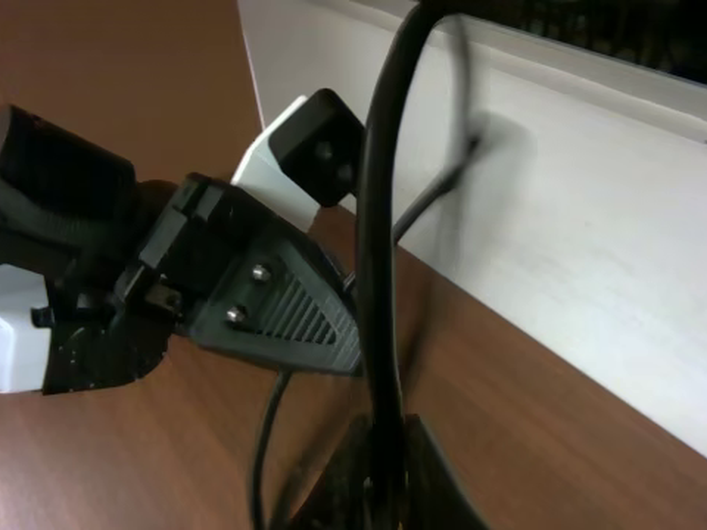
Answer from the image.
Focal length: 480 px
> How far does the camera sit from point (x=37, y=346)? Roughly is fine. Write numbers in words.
Twenty-seven centimetres.
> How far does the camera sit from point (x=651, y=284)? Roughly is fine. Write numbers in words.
Fifty-one centimetres.
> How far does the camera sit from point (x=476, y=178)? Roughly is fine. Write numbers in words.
Sixty-four centimetres.
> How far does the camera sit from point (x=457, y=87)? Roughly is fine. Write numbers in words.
Sixty centimetres.
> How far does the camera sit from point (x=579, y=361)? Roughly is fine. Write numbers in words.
Sixty-five centimetres.
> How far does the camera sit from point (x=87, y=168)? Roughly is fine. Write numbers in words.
Twenty-four centimetres.
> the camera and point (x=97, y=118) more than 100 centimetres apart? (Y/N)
N.
